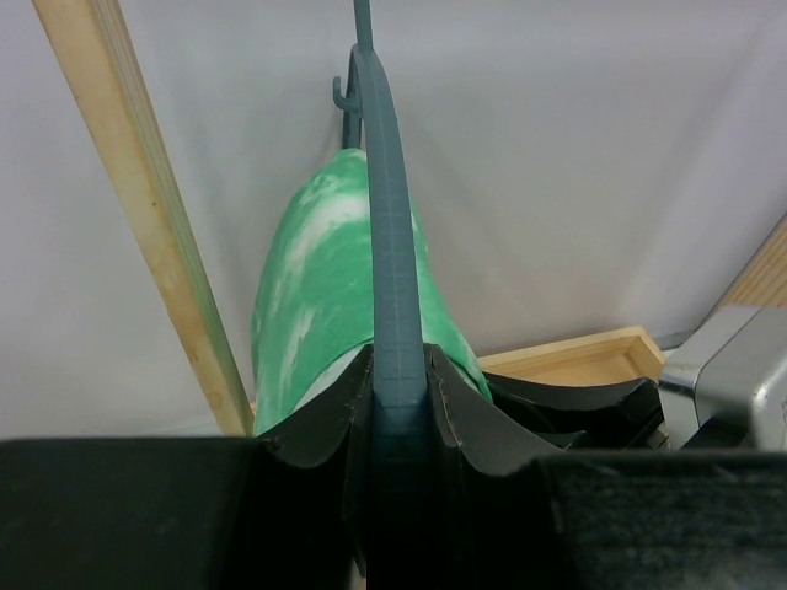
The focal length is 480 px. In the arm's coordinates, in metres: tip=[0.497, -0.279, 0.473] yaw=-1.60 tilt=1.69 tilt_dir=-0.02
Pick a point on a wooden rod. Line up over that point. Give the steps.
Wooden rod: at (86, 30)
Going straight down, the gripper lands at: (402, 357)
Error right in the image ≈ -0.116 m
Error up in the image ≈ 0.088 m
Image right, in the arm's axes = (cos(yaw), sin(yaw)) = (cos(-1.60), sin(-1.60)) = (-0.029, -1.000)
Image up, in the arm's axes = (-sin(yaw), cos(yaw)) = (1.000, -0.029)
Move = error right × image right + error up × image up = -0.116 × (-0.029, -1.000) + 0.088 × (1.000, -0.029) = (0.091, 0.113) m
Goal = tip + move = (0.497, -0.279) + (0.091, 0.113) = (0.588, -0.166) m
Length of the move = √(0.091² + 0.113²) = 0.145 m
Lined up before moving (within 0.02 m)? 0.145 ≥ 0.02, so no
